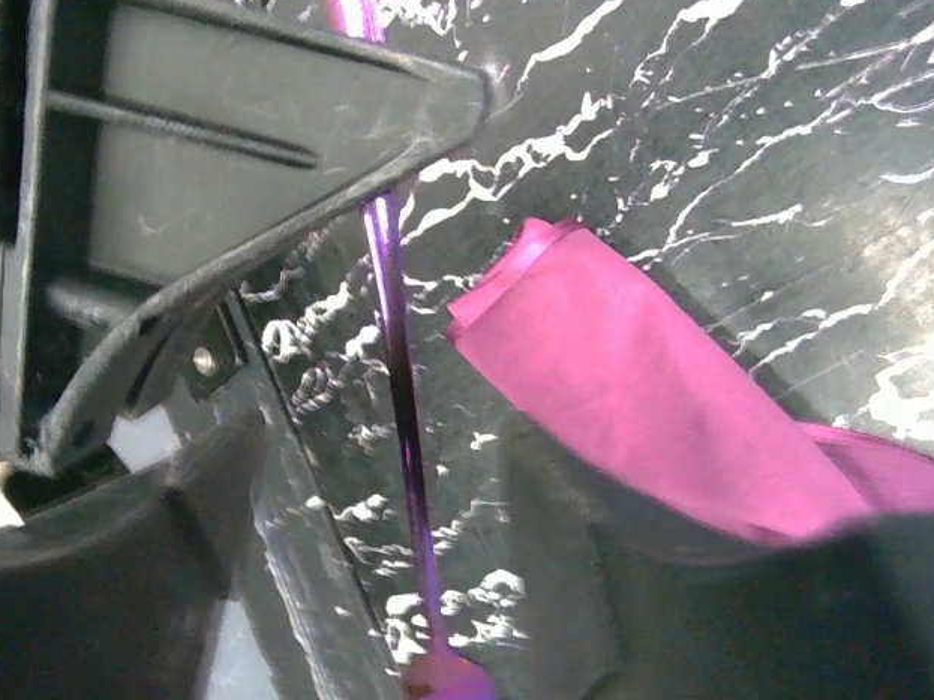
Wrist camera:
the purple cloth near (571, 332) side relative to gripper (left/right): right
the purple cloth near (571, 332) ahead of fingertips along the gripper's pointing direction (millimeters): 124
